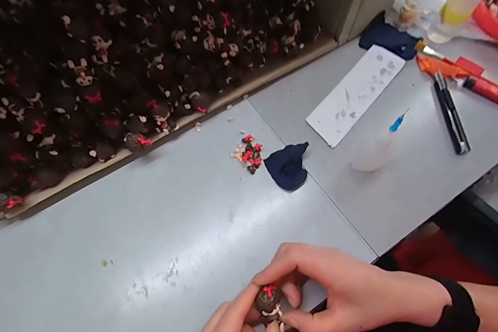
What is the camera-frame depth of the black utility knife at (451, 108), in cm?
36.3
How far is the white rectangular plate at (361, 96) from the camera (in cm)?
37.0
